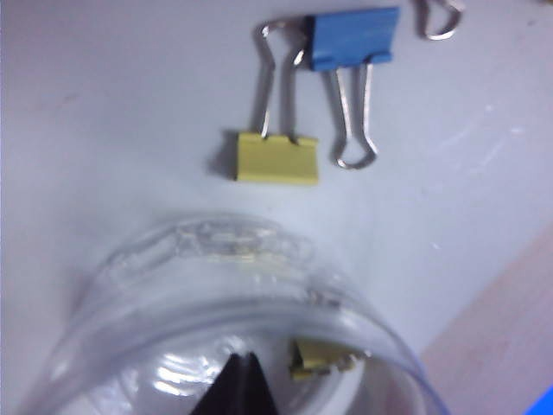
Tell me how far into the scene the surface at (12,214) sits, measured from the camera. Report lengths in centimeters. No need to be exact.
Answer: Estimated at 12 cm.
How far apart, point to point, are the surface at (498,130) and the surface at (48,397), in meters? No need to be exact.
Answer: Somewhere around 0.18 m.
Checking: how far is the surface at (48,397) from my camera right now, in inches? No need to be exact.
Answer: 5 in, roughly.
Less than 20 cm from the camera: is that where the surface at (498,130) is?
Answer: yes
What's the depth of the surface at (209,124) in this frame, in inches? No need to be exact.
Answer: It's about 5 in away.
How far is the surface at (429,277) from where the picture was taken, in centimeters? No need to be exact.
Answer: About 15 cm.
